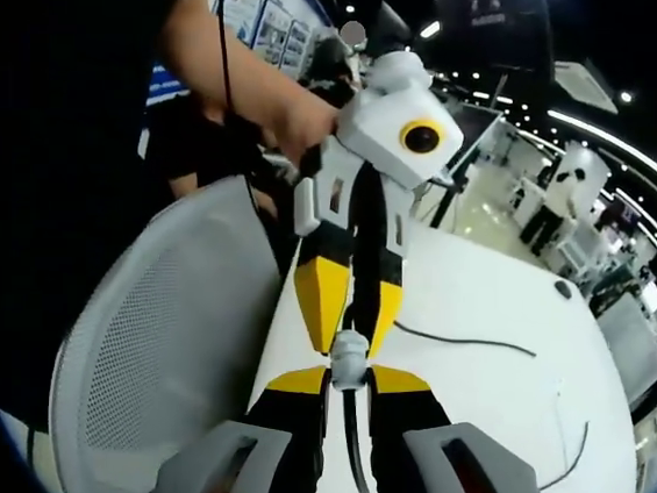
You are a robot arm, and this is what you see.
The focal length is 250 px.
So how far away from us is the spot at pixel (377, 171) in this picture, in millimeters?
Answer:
166 mm
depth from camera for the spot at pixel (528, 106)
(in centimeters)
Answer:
340.9 cm
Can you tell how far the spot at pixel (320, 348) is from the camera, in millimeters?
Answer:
116 mm
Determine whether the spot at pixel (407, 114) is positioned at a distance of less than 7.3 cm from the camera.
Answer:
nope
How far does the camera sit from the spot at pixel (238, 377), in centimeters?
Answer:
27.0 cm
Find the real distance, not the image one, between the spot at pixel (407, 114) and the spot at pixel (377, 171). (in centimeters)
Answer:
5.5 cm
